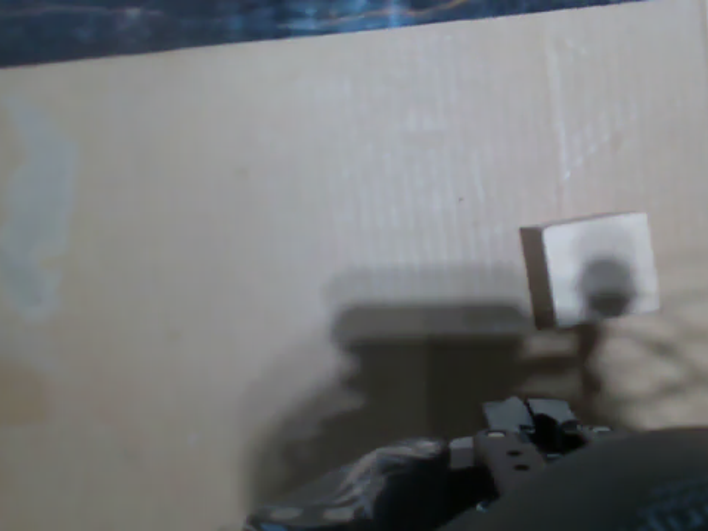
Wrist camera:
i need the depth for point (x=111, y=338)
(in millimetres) 367 mm
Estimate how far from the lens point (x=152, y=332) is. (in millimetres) 366 mm
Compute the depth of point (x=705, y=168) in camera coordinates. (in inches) 13.6 in
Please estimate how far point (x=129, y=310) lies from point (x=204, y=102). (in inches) 4.6 in
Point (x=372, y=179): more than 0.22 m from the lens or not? yes
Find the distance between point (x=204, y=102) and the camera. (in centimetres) 35.4 cm
